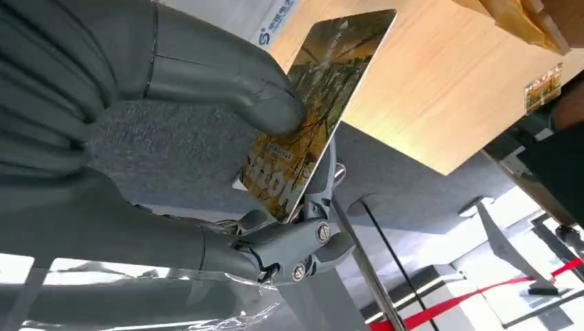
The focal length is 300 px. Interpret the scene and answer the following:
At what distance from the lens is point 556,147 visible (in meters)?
0.611

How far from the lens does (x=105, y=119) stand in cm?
95.4

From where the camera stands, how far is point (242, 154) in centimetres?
133.1

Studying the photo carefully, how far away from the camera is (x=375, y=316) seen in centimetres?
500.6

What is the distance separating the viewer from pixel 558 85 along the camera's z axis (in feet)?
1.493
